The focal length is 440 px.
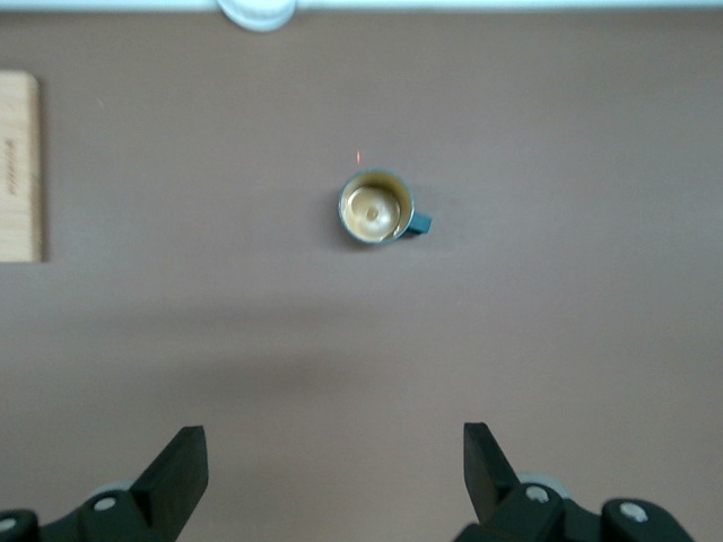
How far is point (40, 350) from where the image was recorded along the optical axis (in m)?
0.570

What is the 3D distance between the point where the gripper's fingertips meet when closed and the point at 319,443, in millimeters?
452

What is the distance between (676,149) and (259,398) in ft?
2.121

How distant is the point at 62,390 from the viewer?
1.876 feet

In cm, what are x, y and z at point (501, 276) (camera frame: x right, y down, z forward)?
(18.1, 0.4, 57.9)

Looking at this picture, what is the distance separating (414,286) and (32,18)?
602 mm

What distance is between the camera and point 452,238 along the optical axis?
577 millimetres

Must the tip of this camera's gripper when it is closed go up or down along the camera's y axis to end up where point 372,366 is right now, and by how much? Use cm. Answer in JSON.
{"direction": "down", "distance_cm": 6.4}

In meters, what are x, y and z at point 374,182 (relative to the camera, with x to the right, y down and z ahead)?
(0.012, -0.111, 0.539)

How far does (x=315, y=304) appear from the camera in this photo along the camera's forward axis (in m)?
0.576

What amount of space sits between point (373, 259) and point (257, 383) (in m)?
0.225

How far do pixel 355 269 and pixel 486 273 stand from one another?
0.173 m

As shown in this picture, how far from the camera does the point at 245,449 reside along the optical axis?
0.579 metres

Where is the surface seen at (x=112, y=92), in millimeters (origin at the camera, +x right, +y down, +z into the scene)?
(-328, -236, 564)

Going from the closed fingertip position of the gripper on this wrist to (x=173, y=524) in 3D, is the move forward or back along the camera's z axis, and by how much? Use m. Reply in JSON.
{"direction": "back", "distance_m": 0.040}

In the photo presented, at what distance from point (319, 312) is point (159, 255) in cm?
22.1

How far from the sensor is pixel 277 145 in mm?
570

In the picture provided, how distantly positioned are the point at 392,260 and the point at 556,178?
24.3cm

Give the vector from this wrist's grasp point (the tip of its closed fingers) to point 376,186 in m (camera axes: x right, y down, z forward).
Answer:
(0.026, -0.167, 0.384)

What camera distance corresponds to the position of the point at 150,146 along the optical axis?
1.859ft

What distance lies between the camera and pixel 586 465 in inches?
23.11

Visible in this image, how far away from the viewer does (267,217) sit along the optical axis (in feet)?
1.876
